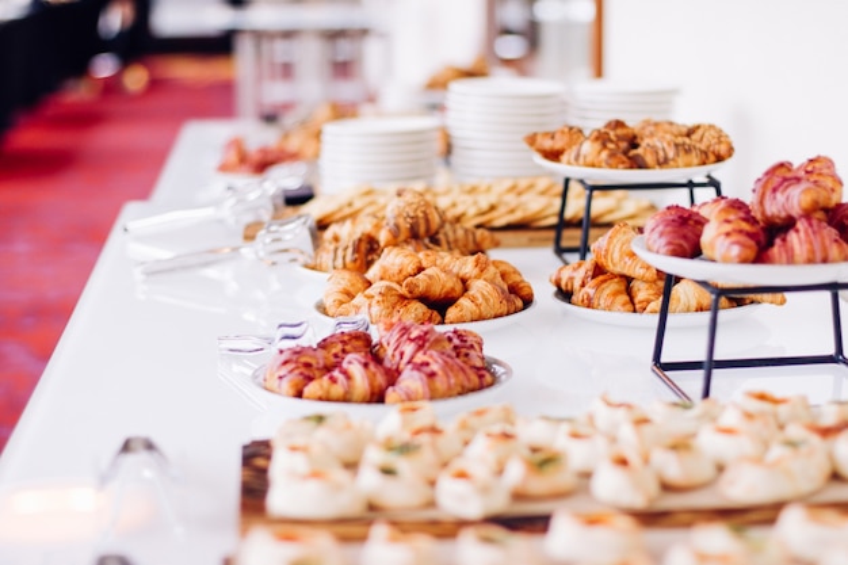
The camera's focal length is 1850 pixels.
Q: Is the camera more than 1.6m away from the metal serving tongs at 262,248?
[A] No
[B] Yes
A: [B] Yes
Q: Not the pixel distance, the real one: how far is the stacked dessert plate at 378,152 from the croissant at 434,378?
[A] 1.14m
[B] 1.83m
[C] 2.93m
[D] 4.69m
A: [A] 1.14m
Q: Tell me the distance between the camera and the point at 715,151.
[A] 2.38m
[B] 3.34m
A: [A] 2.38m
Q: Does the stacked dessert plate at 378,152 lie farther from the camera than the croissant at 434,378?
[A] Yes
[B] No
A: [A] Yes
